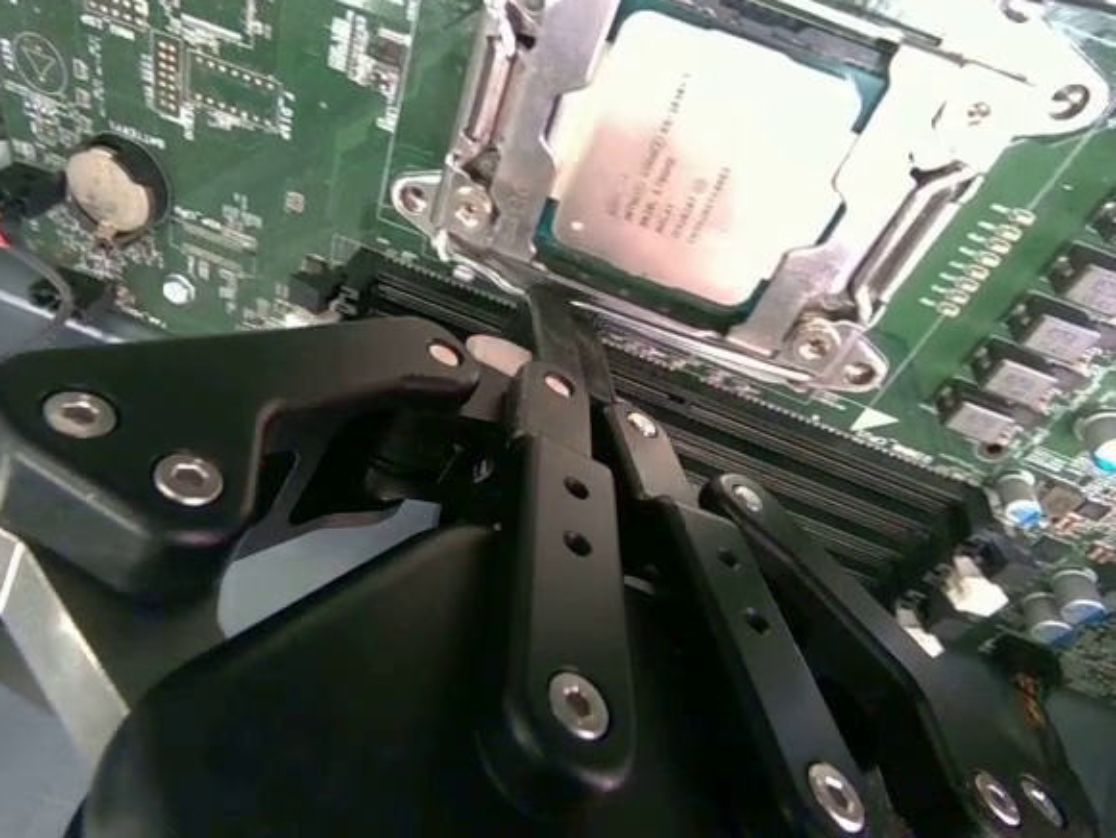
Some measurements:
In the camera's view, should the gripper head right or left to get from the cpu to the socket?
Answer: Left
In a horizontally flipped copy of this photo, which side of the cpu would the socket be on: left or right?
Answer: Right
